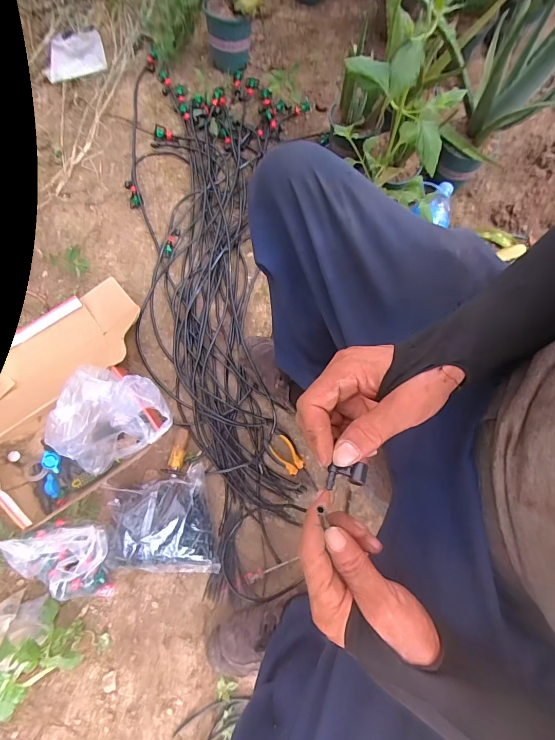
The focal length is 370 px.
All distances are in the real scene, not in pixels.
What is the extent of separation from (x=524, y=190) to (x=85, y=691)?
4.562 feet

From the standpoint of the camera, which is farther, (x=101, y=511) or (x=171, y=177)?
(x=171, y=177)

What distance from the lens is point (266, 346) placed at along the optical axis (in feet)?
2.500

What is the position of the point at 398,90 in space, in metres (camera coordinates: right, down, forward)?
(0.170, -0.392, 0.522)

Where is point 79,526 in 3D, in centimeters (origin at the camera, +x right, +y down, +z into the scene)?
(-37.5, 29.6, 70.5)

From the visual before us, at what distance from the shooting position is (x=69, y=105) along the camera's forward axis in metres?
0.956

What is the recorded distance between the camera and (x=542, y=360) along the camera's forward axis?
298 mm

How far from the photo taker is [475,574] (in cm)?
31.6

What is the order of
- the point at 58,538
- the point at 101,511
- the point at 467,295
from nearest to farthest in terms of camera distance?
the point at 467,295, the point at 58,538, the point at 101,511

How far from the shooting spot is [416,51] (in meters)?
0.479

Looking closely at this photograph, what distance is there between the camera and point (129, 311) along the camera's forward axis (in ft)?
2.637

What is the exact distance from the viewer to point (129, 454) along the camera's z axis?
2.368ft

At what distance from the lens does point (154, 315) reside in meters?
0.828

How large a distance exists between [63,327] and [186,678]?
719mm

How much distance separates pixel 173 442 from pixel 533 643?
2.049ft

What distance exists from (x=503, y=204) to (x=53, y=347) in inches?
41.83

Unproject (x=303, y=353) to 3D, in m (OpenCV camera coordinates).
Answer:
(0.041, -0.025, 0.579)

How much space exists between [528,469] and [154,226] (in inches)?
34.66

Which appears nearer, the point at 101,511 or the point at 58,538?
the point at 58,538

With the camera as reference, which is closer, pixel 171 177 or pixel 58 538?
pixel 58 538

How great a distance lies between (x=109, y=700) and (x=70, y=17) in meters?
1.616

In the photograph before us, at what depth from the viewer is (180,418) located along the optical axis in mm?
762

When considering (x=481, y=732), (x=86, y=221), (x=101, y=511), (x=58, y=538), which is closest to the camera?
(x=481, y=732)
